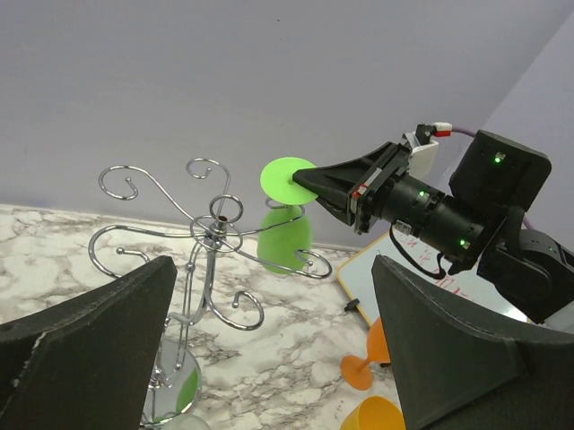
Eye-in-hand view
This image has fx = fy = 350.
Input: From this vantage point, how far off is the spot at column 293, row 112?
A. 33.4 cm
B. 22.6 cm
C. 49.4 cm
D. 73.2 cm
Output: D
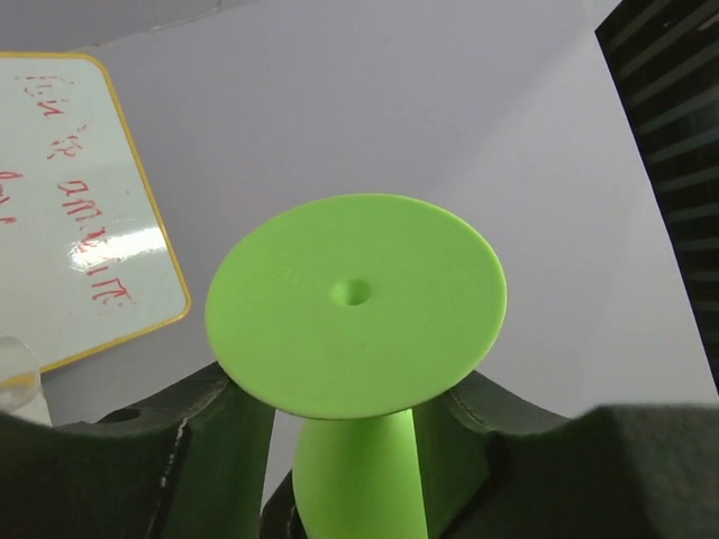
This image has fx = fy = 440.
Input: From this vantage point, how far off is the spot at column 354, row 139?
A. 137.6 cm
B. 67.6 cm
Output: B
